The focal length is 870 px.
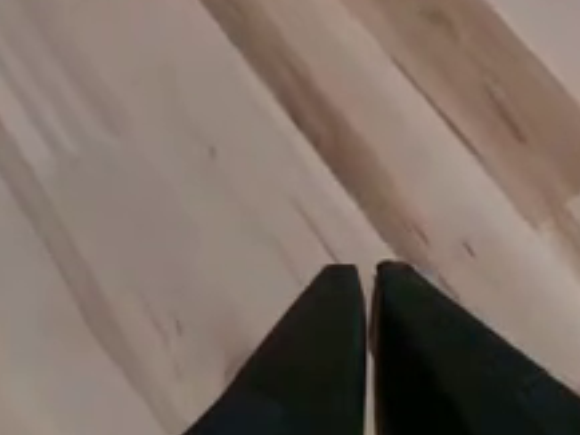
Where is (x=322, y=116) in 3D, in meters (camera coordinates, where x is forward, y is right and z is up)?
(0.314, 0.012, 0.037)

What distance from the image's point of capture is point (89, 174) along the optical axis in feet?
1.02

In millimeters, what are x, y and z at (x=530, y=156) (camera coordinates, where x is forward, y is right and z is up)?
(306, 85, 22)

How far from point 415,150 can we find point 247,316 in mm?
83

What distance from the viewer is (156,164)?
12.27 inches

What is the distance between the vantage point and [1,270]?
303 millimetres

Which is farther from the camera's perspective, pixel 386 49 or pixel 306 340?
pixel 386 49

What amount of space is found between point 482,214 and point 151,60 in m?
0.14

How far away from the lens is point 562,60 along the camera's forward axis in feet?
1.04

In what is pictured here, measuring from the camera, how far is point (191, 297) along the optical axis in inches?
11.69

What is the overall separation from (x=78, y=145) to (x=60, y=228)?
3.2 cm

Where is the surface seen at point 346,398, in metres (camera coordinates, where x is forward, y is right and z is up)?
(0.071, 0.004, -0.014)

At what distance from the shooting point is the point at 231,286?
0.30m

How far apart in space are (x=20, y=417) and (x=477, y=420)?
0.25 m

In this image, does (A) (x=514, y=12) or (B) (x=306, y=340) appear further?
(A) (x=514, y=12)

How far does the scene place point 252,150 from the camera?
1.021 feet

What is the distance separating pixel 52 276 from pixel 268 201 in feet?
0.26

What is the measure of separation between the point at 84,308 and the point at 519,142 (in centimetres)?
16.3

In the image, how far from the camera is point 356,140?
1.020 ft

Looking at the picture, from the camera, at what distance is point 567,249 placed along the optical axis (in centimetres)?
29.6
